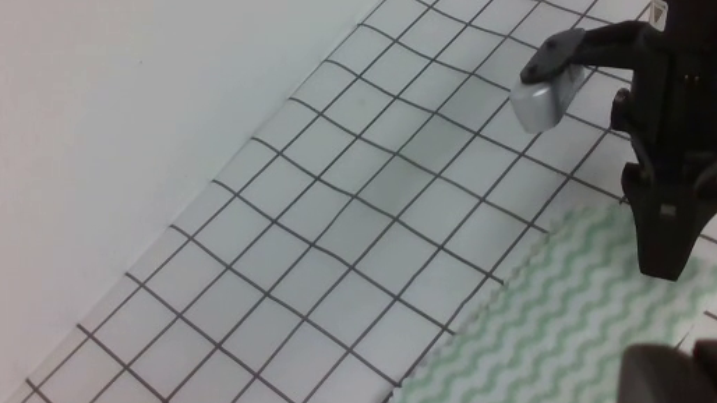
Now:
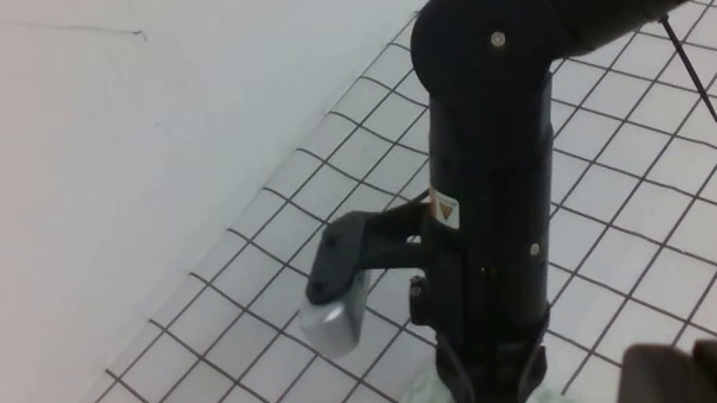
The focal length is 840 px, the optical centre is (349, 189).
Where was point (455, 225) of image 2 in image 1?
moved
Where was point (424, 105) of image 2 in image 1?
[430, 58]
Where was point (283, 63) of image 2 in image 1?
[281, 4]
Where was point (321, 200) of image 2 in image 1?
[315, 155]
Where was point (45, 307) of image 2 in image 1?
[13, 257]
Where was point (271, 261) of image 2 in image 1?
[259, 218]
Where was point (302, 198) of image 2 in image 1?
[294, 152]
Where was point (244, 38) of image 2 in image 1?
out of view
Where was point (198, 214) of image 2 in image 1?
[183, 163]
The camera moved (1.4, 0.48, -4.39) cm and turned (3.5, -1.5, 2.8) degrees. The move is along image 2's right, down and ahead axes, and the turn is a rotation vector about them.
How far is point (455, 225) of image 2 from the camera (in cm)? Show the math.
Match in image 1: it moved, so can't triangulate
Depth ≈ 38.3 cm
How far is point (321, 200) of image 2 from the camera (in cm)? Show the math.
Match in image 1: (315, 155)
Lens distortion: small
Corrected for the turn = (315, 155) rotated by (-3.5, 1.5, -2.8) degrees = (337, 207)
Disparity in x = 337 - 321 = 16 px
Pixels from centre = 337 - 349 = -12 px
Depth = (focal length · move right - pixels from centre · move ahead) / disparity = (840 · 1.4 - (-12) · (-4.39)) / 16 = (1176 - 52.68) / 16 = 1123.32 / 16 = 70.2 cm
